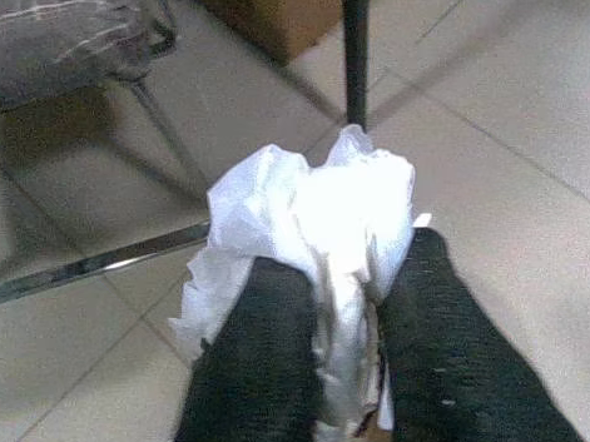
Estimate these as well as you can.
estimated depth of pixel (589, 263) ... 65 cm
farther one between pixel (53, 383) and pixel (224, 39) ... pixel (224, 39)
depth reading for pixel (506, 234) ... 67 cm
pixel (551, 291) z distance from camera ... 64 cm
pixel (484, 120) observed depth ... 74 cm
pixel (46, 1) camera distance ... 33 cm
